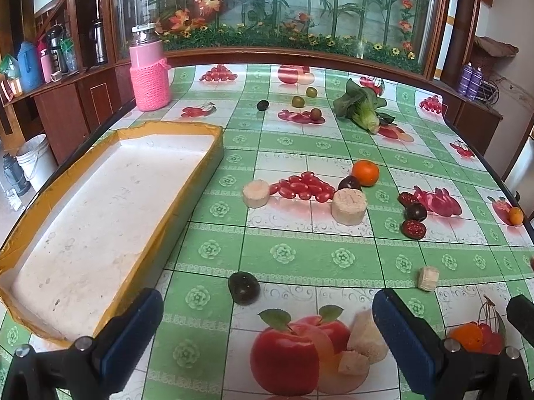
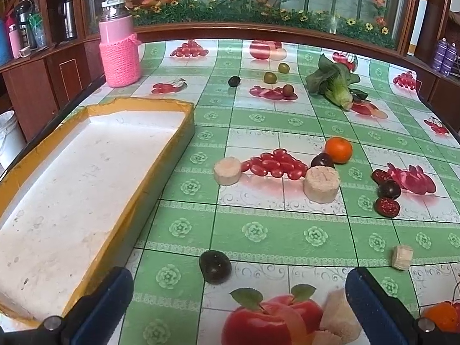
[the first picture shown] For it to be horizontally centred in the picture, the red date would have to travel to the left.
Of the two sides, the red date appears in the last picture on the right.
